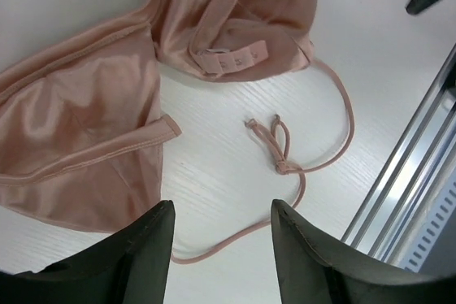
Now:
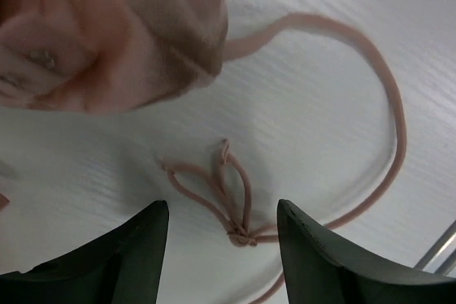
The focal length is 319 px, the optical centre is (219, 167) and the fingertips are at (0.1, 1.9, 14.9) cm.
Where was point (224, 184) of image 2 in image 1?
[276, 136]
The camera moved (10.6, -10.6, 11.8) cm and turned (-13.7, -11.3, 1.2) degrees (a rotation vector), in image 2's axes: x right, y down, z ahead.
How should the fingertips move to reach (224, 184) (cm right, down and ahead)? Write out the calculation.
In image 1: (276, 136)
Lens distortion: small
Without the rotation = (276, 136) rotated by (13.7, 11.3, -1.2) degrees = (348, 49)
Disparity in y = 49 - 184 = -135 px
Pixels from centre = 49 - 167 = -118 px
Depth = (focal length * move down - pixels from centre * move ahead) / disparity = (319 * (-10.6) - (-118) * 11.8) / (-135) = (-3381.4 - (-1392.4)) / (-135) = -1989 / (-135) = 14.7 cm
Right of the camera = (x - centre x) * depth / focal length = (224 - 219) * 14.7 / 319 = 0.2 cm
Down from the camera = (y - centre y) * depth / focal length = (184 - 167) * 14.7 / 319 = 0.8 cm
Offset = (right, down, depth) - fingertips = (0.2, 0.8, 14.7) - (0.1, 1.9, 14.9) = (0.1, -1.1, -0.2) cm
Between the fingers? maybe
